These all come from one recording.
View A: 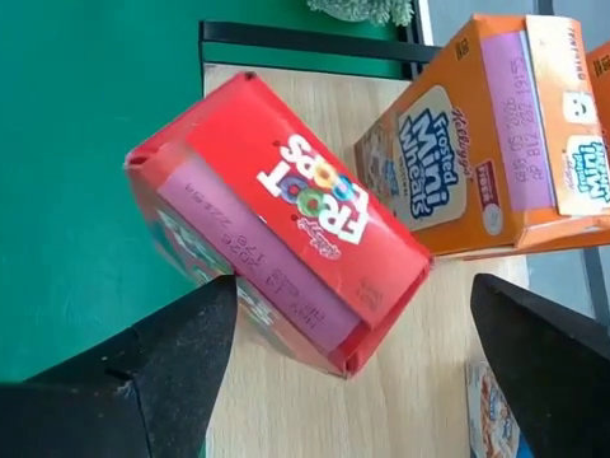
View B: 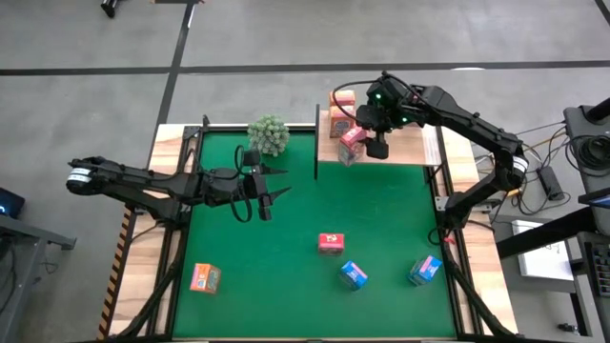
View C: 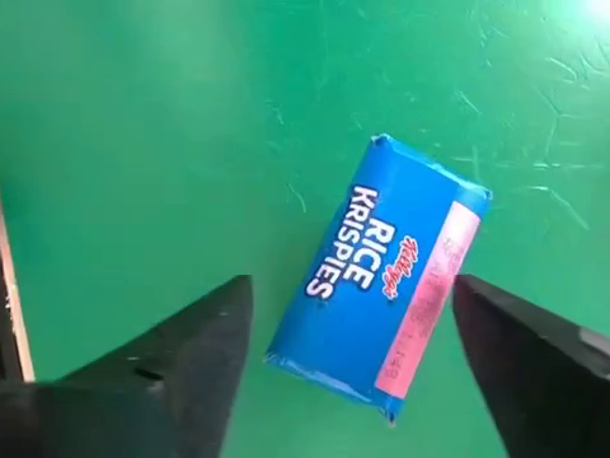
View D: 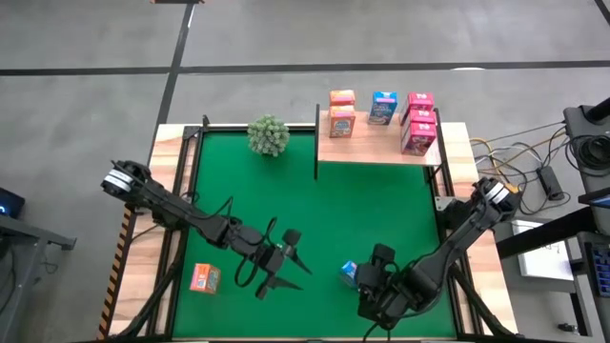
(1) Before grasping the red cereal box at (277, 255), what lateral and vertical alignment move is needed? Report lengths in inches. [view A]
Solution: Left: 0.9 in and up: 0.6 in.
